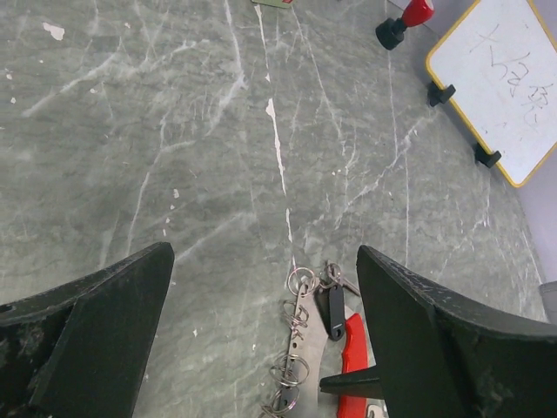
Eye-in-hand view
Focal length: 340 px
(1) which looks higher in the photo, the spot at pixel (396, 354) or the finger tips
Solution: the finger tips
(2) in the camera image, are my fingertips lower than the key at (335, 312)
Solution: no
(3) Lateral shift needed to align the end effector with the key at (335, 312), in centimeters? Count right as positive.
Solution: 4.8
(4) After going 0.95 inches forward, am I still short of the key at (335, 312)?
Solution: yes
